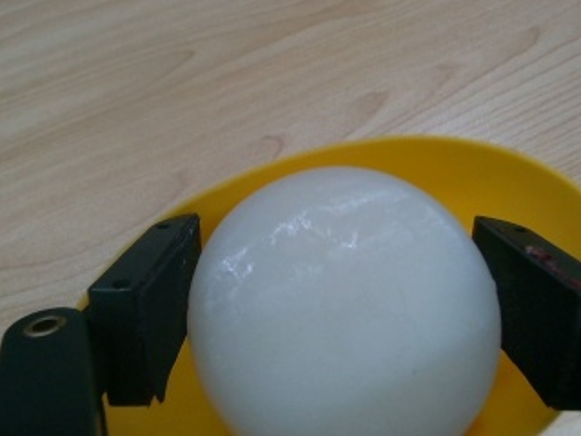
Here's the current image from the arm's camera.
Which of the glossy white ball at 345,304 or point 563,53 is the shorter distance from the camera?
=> The glossy white ball at 345,304
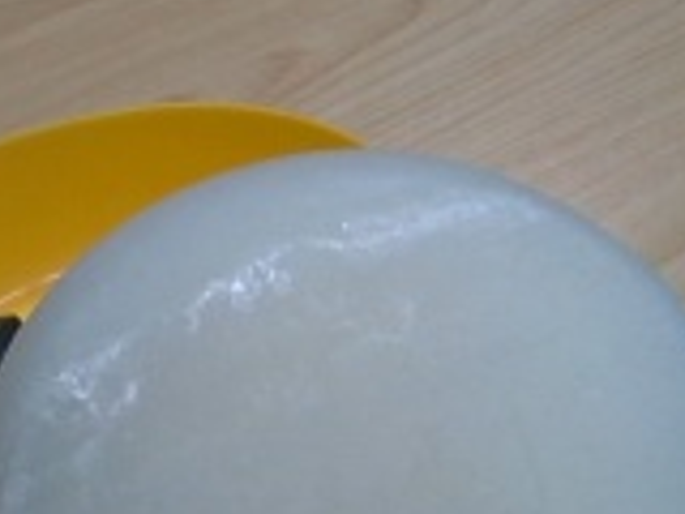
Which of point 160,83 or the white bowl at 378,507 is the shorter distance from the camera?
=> The white bowl at 378,507
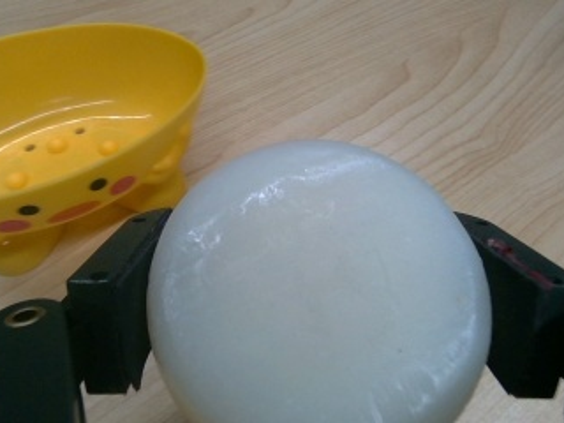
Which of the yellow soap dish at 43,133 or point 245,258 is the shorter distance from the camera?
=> Point 245,258
